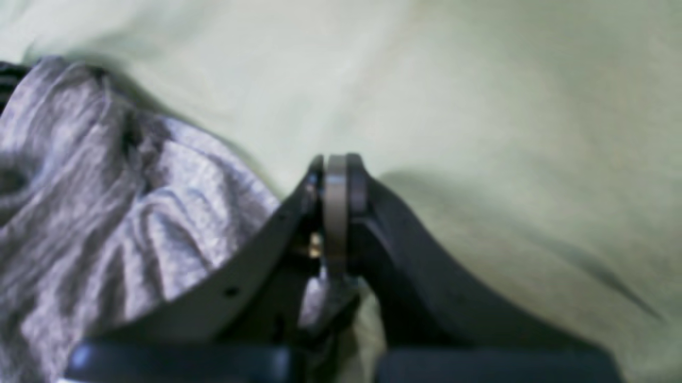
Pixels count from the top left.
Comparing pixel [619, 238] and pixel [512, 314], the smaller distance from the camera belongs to pixel [512, 314].
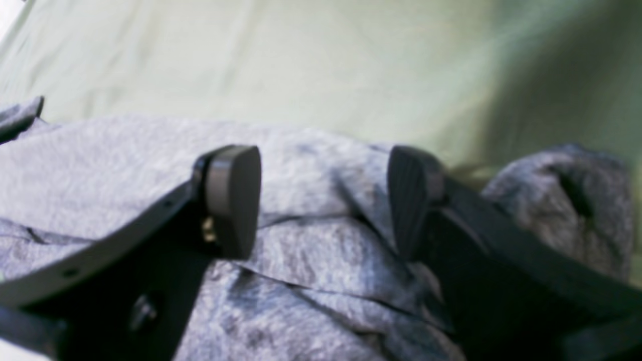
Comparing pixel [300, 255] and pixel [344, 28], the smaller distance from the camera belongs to pixel [300, 255].
